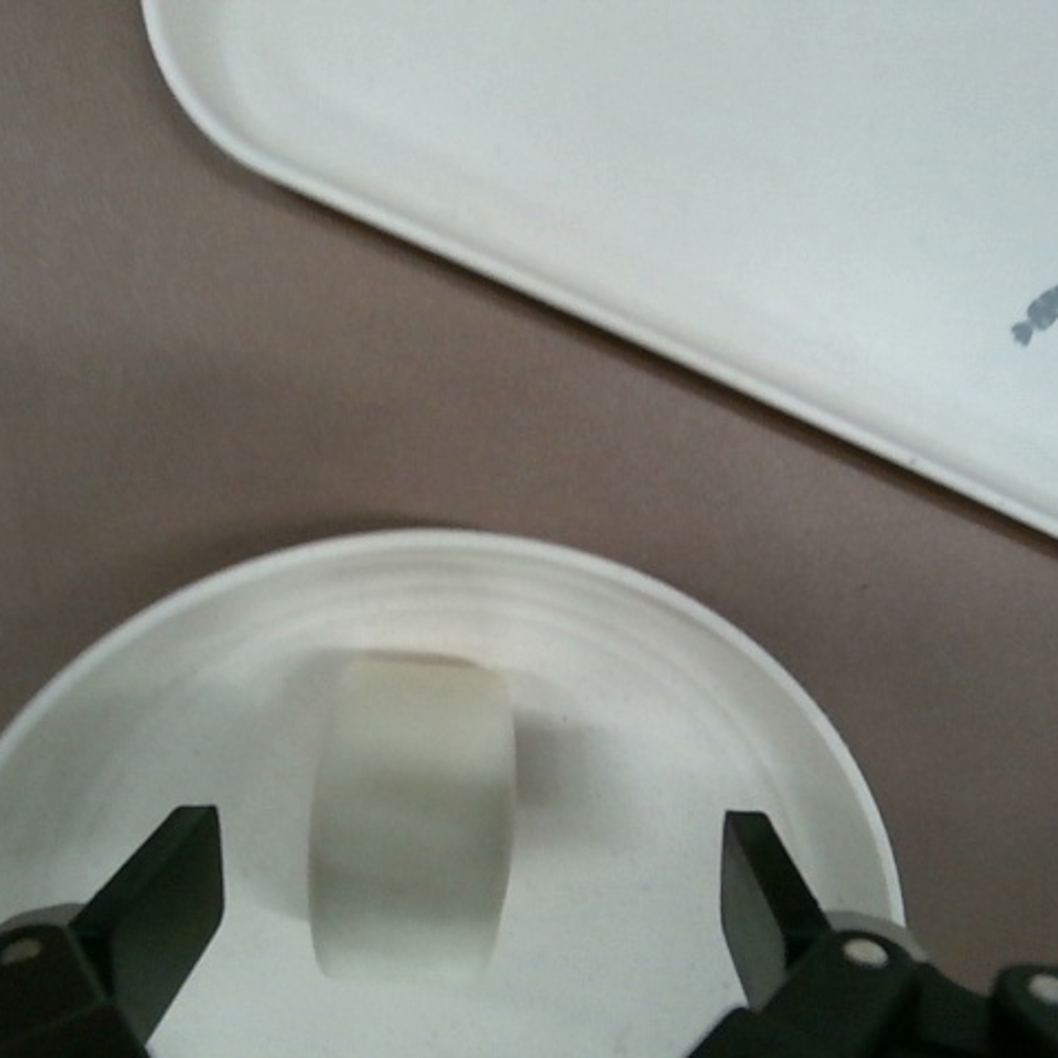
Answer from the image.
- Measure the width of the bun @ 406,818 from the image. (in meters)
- Roughly 0.034 m
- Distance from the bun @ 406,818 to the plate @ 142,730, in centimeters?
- Roughly 6.1 cm
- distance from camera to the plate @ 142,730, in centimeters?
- Roughly 16.8 cm
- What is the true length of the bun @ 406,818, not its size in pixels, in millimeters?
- Roughly 58 mm
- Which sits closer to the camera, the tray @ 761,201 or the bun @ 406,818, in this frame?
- The bun
